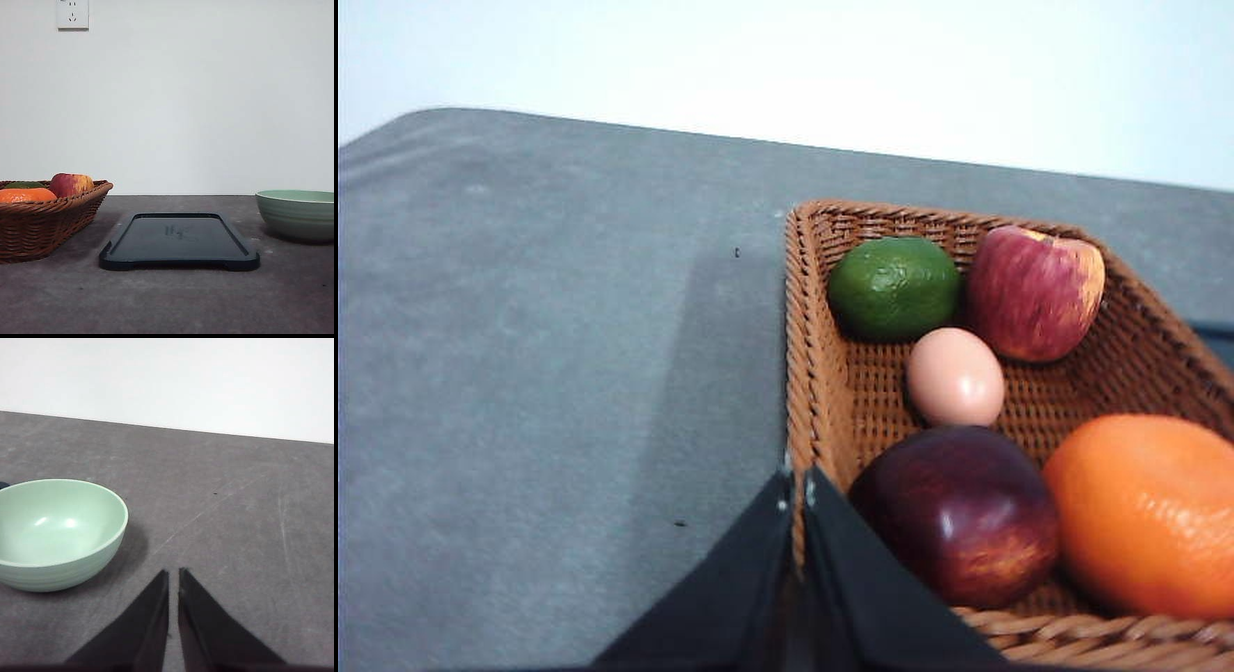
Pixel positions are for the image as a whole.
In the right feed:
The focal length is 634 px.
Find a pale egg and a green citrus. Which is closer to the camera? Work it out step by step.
Pale egg: at (955, 375), depth ~ 28.8 cm
Green citrus: at (893, 288), depth ~ 33.6 cm
Depths: 28.8 < 33.6
Answer: pale egg
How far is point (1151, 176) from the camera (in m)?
0.748
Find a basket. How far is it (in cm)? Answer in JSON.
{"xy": [821, 363], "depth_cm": 25.2}
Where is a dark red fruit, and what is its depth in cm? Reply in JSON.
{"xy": [961, 511], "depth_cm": 19.2}
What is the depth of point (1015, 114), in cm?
70.6
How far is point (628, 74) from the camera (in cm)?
67.5
